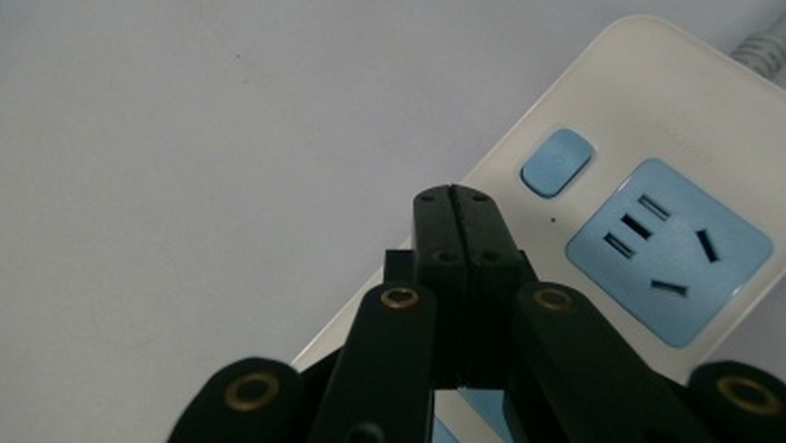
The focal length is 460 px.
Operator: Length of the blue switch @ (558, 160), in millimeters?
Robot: 19 millimeters
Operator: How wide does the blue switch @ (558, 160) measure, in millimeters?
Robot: 12 millimeters
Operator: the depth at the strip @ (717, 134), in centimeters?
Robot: 11.3 centimeters
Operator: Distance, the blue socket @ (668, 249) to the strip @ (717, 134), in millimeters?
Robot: 31 millimeters
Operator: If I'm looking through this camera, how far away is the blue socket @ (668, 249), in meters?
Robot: 0.109 meters
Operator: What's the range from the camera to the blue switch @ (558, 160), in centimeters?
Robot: 11.9 centimeters
